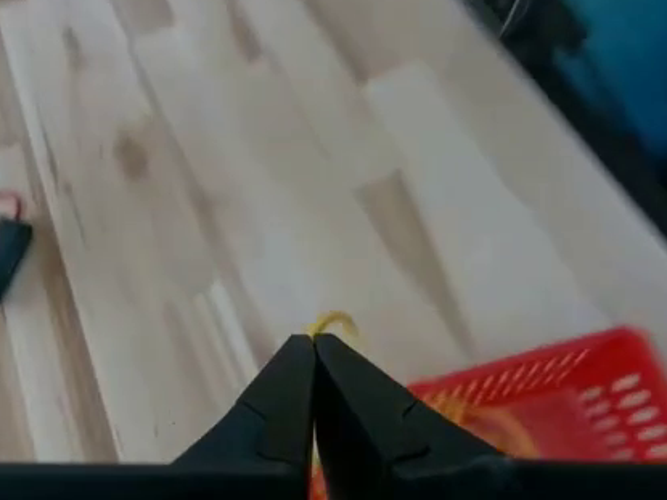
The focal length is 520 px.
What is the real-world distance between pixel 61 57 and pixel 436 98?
0.276 metres

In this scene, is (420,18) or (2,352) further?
(420,18)

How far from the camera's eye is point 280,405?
7.1 centimetres

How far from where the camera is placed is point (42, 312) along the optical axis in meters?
0.295

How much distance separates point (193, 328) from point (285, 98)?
16.5 centimetres

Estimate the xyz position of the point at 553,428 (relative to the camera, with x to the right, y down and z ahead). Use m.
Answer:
(0.105, 0.087, 0.263)

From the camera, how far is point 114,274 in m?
0.304

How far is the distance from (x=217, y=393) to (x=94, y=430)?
0.234ft

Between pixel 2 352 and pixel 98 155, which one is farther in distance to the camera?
pixel 98 155

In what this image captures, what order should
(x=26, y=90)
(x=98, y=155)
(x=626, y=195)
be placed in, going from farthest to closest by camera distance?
(x=26, y=90) > (x=98, y=155) > (x=626, y=195)

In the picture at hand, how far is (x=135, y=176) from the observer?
1.087 feet

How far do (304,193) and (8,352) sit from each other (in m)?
0.202

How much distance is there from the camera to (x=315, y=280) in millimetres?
299

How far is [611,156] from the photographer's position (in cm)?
32.3

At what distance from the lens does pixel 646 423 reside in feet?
0.787

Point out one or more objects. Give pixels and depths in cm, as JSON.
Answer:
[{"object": "red basket", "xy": [555, 402], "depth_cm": 26.7}]

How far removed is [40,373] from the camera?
28.0 cm

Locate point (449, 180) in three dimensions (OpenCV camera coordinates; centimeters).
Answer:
(6.7, -4.1, 32.1)
